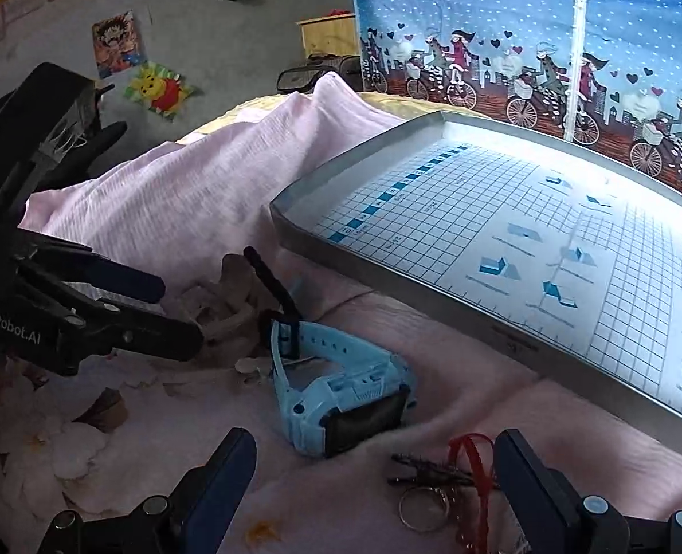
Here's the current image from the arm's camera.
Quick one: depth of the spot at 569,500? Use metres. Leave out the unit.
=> 0.054
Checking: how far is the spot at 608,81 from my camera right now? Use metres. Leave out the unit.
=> 0.582
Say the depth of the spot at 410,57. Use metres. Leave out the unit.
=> 0.987
